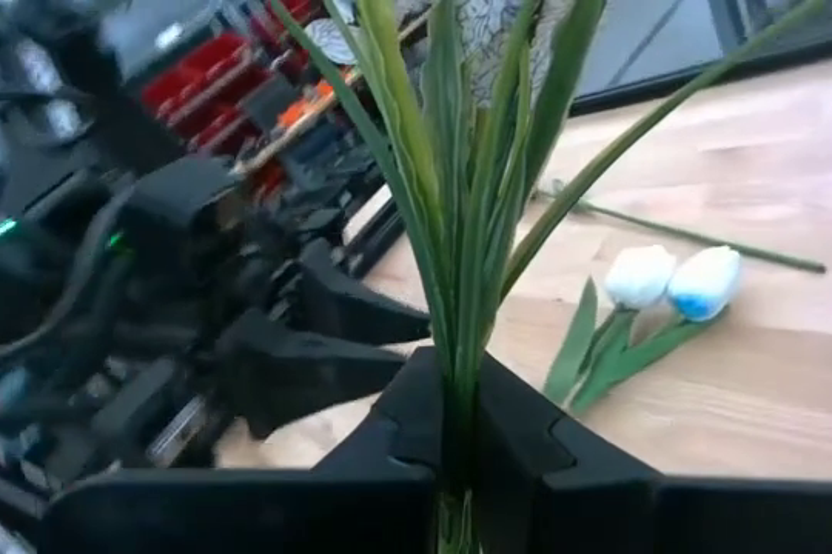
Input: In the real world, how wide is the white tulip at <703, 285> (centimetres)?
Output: 4.7 centimetres.
